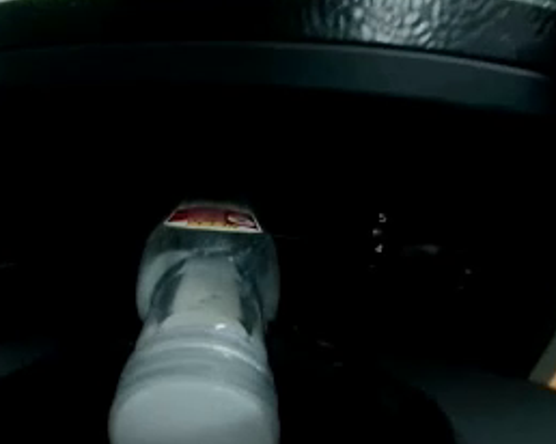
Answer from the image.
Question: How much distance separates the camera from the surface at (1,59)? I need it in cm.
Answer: I'd estimate 8.2 centimetres.

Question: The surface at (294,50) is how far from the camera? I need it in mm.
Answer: I'd estimate 81 millimetres.

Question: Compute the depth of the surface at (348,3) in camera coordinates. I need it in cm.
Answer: About 7.5 centimetres.

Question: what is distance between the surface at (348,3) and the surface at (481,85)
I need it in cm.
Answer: 4.4 centimetres or so.

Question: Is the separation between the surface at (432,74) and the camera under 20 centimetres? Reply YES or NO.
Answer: YES

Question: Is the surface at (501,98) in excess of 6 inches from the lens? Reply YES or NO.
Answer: NO

